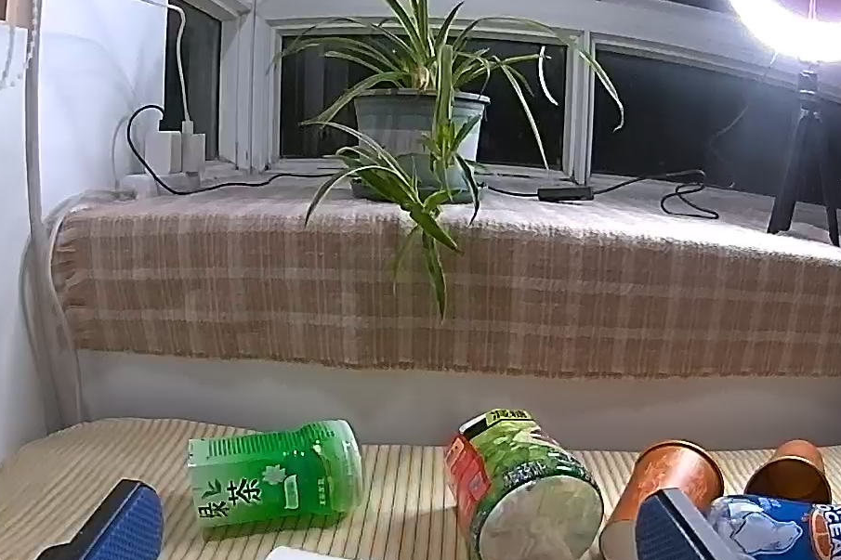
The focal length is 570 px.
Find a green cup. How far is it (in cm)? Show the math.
Position in the image: (276, 490)
Opposite edges: (269, 432), (282, 519)
Apparent span = sqrt((282 - 269)^2 + (519 - 432)^2) = 88 px
Real span ≈ 6.0 cm
Depth = focal length * real span / apparent span = 570 * 6.0 / 88 = 38.9 cm
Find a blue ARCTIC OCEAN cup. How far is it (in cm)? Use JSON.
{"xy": [801, 544], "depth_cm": 26.7}
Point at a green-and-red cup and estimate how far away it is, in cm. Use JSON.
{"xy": [524, 507], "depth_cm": 30.7}
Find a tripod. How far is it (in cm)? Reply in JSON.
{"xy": [807, 130], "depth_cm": 50.9}
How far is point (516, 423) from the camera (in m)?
0.371
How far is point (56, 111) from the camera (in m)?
0.482
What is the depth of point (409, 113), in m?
0.546
